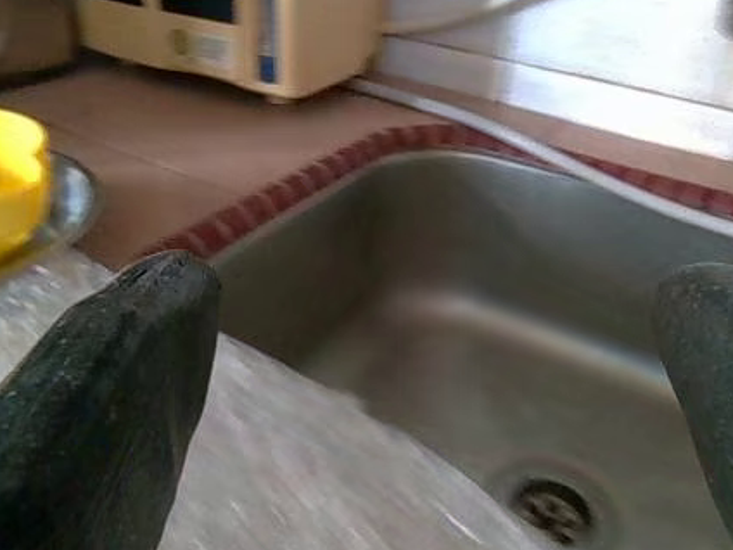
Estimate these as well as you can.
The surface at (358, 165) appears at a camera distance of 18.7 in.
In this image, the depth of the surface at (478, 312) is roughly 21.5 in.
In the comparison between the surface at (121, 405) and the surface at (687, 83), the closer to the camera is the surface at (121, 405).
Of the surface at (664, 319) and the surface at (455, 89), the one farther from the camera is the surface at (455, 89).
distance from the surface at (478, 312) to the surface at (664, 319) is roughly 17.8 in
The surface at (358, 165) and the surface at (455, 89) are 6.5 in apart.
The depth of the surface at (498, 206) is 20.1 in.
